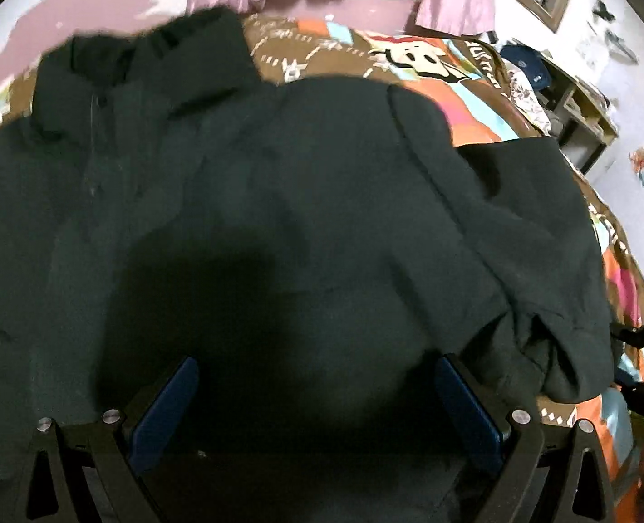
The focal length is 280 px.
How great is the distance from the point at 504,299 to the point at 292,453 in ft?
0.416

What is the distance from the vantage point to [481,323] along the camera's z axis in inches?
4.69

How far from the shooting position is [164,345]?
99 millimetres

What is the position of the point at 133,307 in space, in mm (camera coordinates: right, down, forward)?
(-85, 20, 103)

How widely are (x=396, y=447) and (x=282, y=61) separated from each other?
0.306m

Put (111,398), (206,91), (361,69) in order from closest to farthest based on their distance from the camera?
(111,398) < (206,91) < (361,69)

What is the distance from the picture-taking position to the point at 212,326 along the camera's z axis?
0.349 ft

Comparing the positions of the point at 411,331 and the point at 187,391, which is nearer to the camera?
the point at 187,391

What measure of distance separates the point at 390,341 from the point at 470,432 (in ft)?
0.173

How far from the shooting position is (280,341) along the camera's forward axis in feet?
0.350

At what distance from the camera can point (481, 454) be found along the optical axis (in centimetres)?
5.9

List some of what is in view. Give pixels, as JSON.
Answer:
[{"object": "dark green jacket", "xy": [267, 198]}, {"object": "sleeve", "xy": [539, 266]}]

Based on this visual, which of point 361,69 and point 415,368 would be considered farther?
point 361,69

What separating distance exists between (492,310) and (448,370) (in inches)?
1.96

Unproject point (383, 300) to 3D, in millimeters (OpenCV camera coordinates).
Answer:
(27, 17, 119)

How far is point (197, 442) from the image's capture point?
0.087 m

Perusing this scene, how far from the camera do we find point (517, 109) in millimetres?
514

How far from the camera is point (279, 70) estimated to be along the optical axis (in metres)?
0.214
